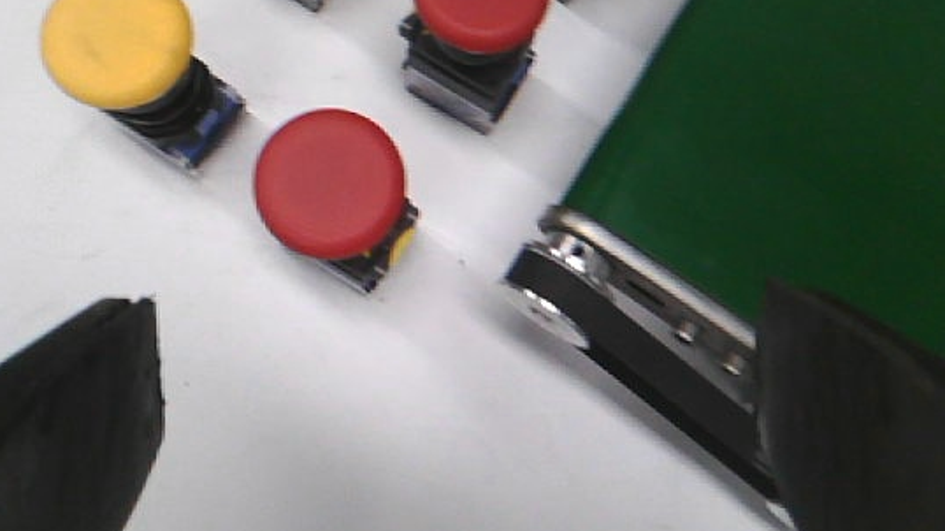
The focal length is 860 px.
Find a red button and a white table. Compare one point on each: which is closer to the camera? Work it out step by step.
Red button: pixel (329, 183), depth ~ 21.9 cm
White table: pixel (475, 475), depth ~ 27.1 cm
Comparison: 21.9 < 27.1
Closer to the camera: red button
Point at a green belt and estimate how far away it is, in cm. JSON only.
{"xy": [826, 157], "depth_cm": 23.1}
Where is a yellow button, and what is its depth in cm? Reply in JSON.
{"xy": [116, 39], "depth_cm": 22.9}
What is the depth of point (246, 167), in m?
0.296
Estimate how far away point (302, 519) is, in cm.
26.4
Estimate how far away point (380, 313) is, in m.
0.284
